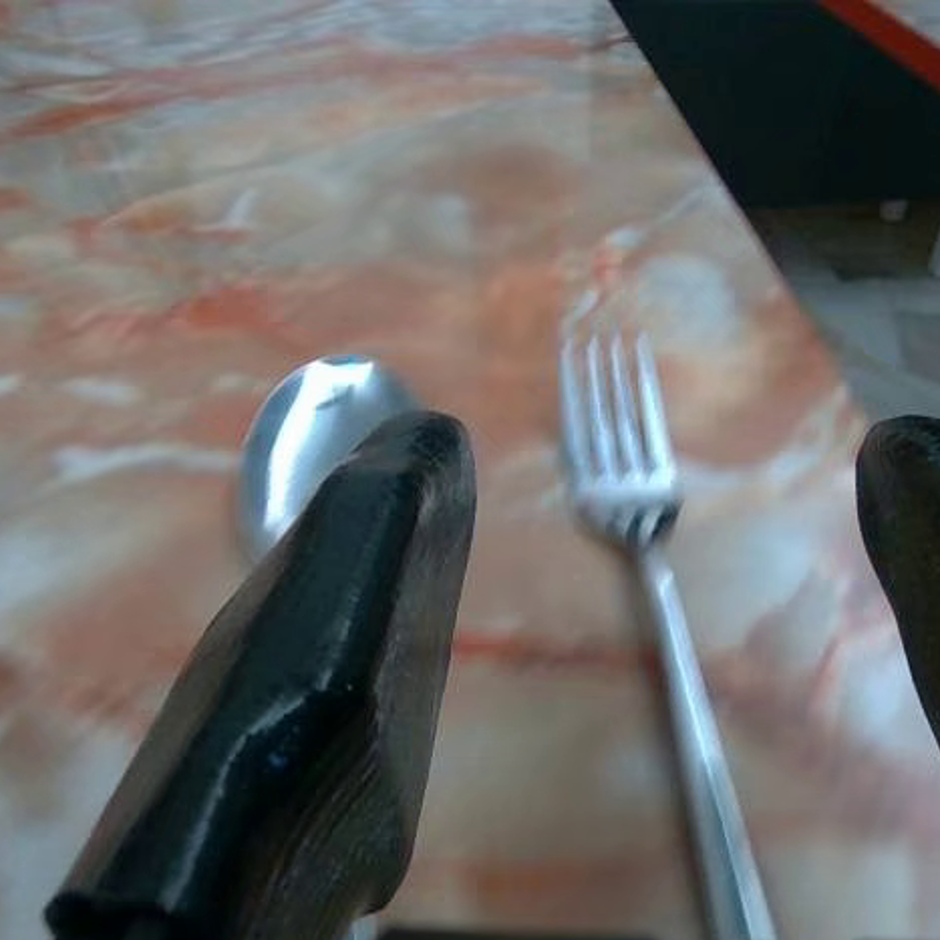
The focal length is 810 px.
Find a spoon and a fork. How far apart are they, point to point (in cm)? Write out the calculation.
Spoon: at (337, 397), depth ≈ 17.5 cm
Fork: at (624, 484), depth ≈ 17.1 cm
Gap across the image ≈ 6.5 cm
Depth gap = 17.5 - 17.1 = 0.4 cm
Straight-line distance = sqrt(gap across the image^2 + depth gap^2) = sqrt(6.5^2 + 0.4^2) = 6.5 cm
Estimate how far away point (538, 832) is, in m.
0.117
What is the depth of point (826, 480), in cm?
17.5
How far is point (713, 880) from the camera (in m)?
0.111
